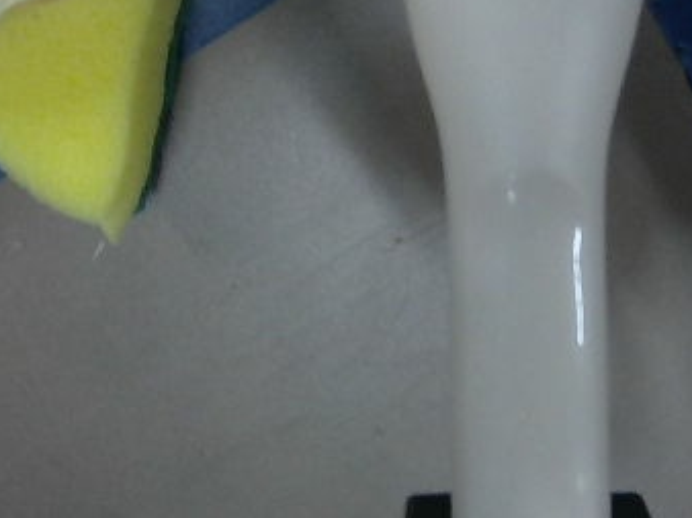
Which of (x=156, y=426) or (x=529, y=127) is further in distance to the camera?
(x=156, y=426)

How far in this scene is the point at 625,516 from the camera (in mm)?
145

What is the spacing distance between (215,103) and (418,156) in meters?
0.046

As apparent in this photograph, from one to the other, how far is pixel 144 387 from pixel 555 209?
0.450 feet

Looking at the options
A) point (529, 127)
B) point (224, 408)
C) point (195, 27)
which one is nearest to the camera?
point (529, 127)

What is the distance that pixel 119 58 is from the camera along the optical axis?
19.2cm

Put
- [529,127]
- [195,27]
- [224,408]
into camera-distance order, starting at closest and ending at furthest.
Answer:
1. [529,127]
2. [195,27]
3. [224,408]

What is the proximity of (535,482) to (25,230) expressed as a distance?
14.3cm

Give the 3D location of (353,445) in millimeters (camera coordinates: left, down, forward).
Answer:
(-2, 46, 237)

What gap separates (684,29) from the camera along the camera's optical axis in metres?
0.192

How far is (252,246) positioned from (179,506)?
0.074 meters

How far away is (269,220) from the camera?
0.221m

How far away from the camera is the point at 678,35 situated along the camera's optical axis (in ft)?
0.631

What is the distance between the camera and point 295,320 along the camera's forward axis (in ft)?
0.749

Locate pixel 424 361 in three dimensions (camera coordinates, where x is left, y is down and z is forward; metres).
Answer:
(-0.019, 0.024, 0.227)

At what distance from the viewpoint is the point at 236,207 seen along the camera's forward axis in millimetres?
221

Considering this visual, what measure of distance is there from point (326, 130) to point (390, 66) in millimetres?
20

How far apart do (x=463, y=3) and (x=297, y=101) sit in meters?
0.083

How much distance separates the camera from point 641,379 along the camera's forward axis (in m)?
0.219

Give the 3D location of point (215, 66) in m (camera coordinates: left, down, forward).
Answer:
(0.028, -0.042, 0.211)

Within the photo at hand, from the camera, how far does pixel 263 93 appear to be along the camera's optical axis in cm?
21.1

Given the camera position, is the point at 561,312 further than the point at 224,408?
No

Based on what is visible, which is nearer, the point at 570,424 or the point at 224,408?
the point at 570,424
